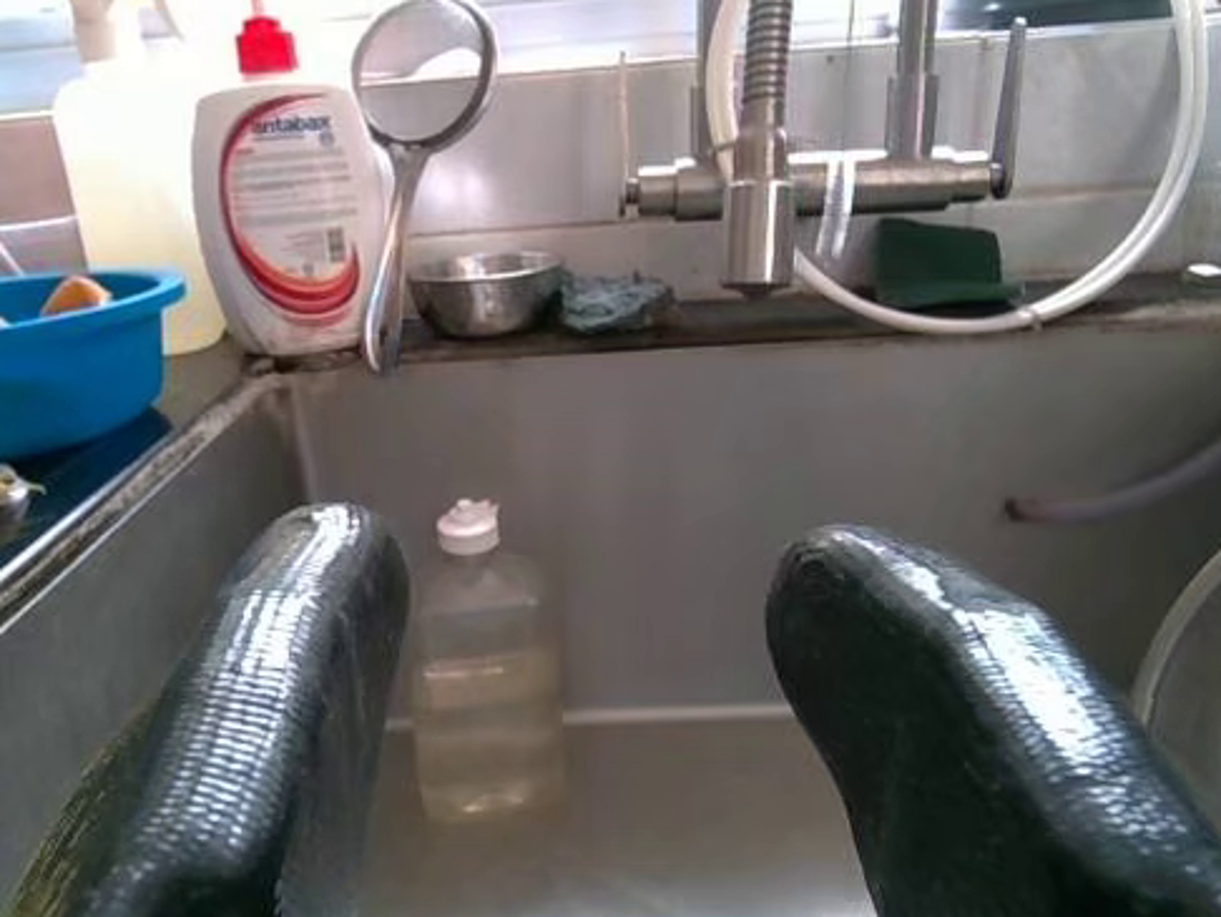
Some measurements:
If the picture were flipped upside down, would the soap dispenser be below the bottle at (486, 704)?
=> yes
To push the bottle at (486, 704) away from the soap dispenser, which side of the bottle at (486, 704) does my hand go on, left or right, from the camera's view?
=> left
Reading the image from its right edge, does the soap dispenser come later than the bottle at (486, 704)?
=> yes
